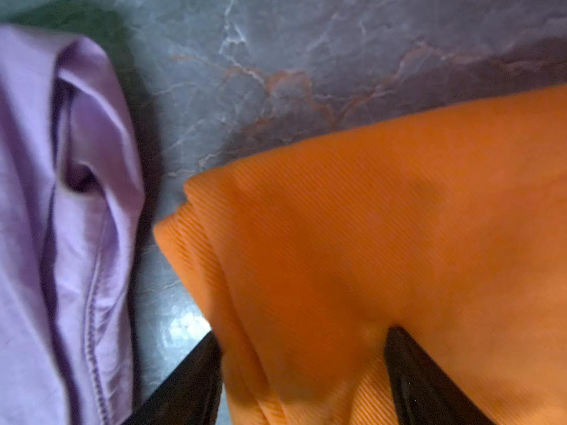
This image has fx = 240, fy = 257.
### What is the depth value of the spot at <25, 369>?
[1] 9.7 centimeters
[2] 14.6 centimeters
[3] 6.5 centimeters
1

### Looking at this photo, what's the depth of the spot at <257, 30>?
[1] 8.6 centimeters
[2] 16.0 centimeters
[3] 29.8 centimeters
1

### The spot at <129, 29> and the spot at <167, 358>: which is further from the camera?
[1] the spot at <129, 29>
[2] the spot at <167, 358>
2

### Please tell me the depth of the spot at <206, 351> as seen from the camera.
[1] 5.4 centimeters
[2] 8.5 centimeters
2

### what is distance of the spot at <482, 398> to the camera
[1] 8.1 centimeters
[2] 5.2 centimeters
1

